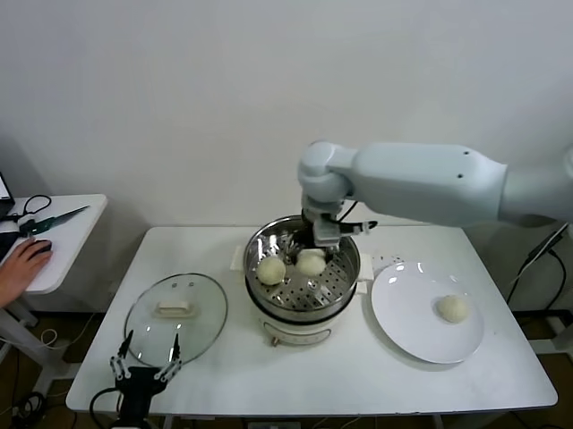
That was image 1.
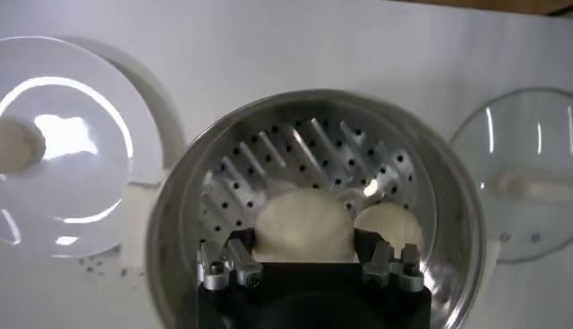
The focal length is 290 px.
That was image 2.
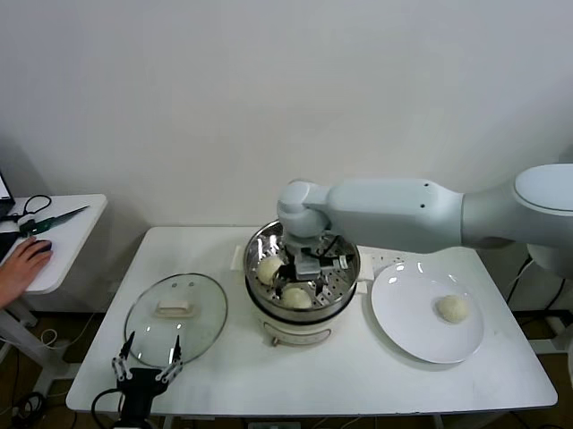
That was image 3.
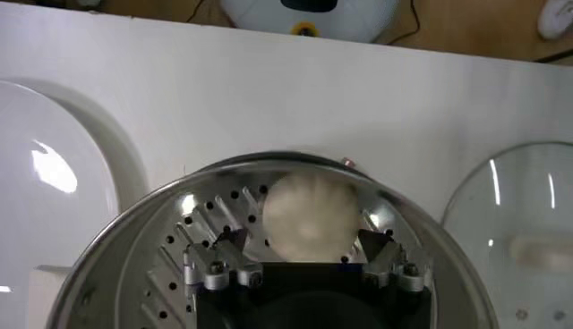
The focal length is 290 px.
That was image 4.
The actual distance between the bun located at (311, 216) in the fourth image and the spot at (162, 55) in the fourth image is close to 301 millimetres.
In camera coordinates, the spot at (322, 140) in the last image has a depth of 392 millimetres.
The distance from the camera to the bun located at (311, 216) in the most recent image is 213 millimetres.
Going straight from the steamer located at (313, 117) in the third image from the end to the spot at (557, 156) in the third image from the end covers 439 millimetres.
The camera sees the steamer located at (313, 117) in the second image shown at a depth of 298 millimetres.
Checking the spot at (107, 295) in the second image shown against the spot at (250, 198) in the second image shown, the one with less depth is the spot at (250, 198) in the second image shown.
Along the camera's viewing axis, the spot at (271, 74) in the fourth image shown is 382 millimetres out.
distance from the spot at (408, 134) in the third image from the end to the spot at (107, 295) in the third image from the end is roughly 532 millimetres
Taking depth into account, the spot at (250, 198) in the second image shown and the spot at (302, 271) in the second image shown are 167 millimetres apart.
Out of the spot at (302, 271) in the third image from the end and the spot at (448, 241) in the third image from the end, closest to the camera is the spot at (302, 271) in the third image from the end.
